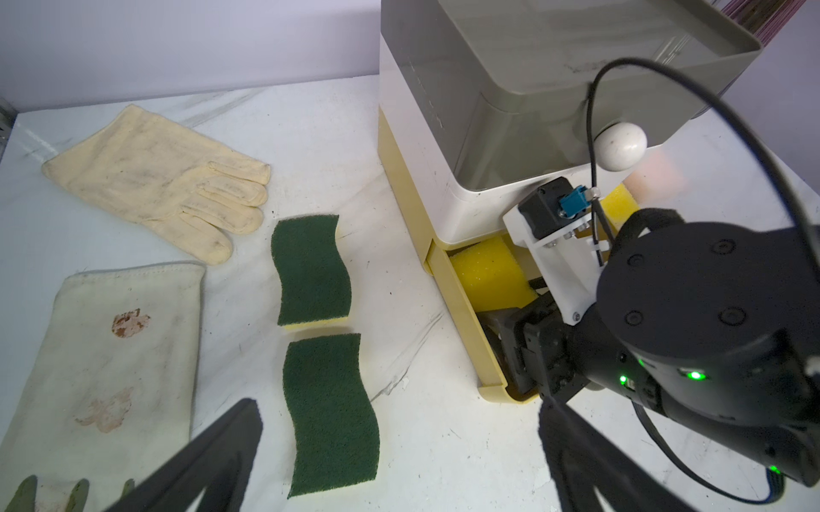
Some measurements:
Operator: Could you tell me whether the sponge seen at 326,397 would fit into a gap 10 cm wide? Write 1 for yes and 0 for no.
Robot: 1
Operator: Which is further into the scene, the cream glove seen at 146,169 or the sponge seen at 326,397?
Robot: Of the cream glove seen at 146,169 and the sponge seen at 326,397, the one farther from the camera is the cream glove.
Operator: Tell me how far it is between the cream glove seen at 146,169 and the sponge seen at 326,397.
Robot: The estimated distance from the sponge seen at 326,397 to the cream glove seen at 146,169 is 34.0 cm.
